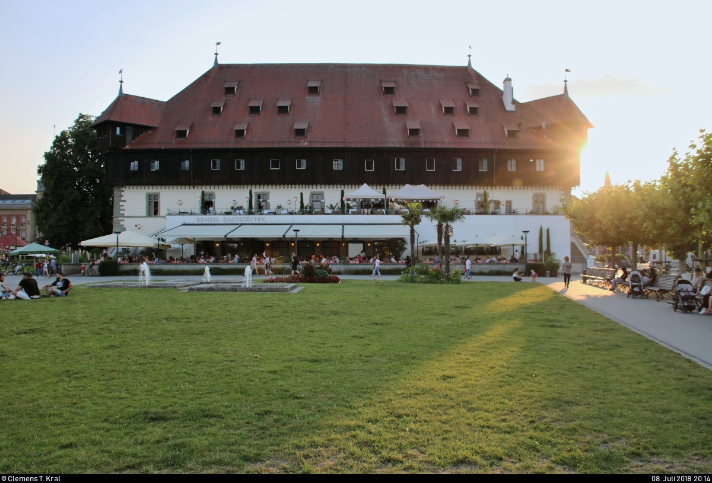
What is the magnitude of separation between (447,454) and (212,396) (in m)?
2.99

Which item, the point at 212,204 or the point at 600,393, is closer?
the point at 600,393

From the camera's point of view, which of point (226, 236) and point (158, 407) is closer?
point (158, 407)

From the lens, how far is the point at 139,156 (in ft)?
144

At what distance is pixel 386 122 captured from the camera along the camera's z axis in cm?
4509

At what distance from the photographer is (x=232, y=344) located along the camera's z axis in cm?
931

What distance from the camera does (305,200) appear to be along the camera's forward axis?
43750 mm

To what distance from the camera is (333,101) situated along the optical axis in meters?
46.8

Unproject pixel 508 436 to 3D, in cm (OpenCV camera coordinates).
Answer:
(149, 191, 509)

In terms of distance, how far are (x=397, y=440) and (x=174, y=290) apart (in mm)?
17618

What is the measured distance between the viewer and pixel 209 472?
4.36m

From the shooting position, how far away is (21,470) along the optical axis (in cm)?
441

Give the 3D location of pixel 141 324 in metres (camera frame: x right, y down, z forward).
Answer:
(-4.68, 1.81, 11.35)

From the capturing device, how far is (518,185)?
4453 cm

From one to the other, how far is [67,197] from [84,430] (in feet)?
152

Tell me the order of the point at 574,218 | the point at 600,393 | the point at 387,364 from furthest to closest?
the point at 574,218
the point at 387,364
the point at 600,393

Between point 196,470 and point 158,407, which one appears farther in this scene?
point 158,407

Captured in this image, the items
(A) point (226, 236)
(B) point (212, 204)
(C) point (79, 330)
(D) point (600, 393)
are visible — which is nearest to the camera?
(D) point (600, 393)

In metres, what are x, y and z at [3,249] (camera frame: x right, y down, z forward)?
(-45.43, 1.07, 67.19)

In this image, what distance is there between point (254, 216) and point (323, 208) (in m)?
5.65

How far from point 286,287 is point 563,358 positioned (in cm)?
1283

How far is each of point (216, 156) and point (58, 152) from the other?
50.6 feet

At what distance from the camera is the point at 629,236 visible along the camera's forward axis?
2541 centimetres
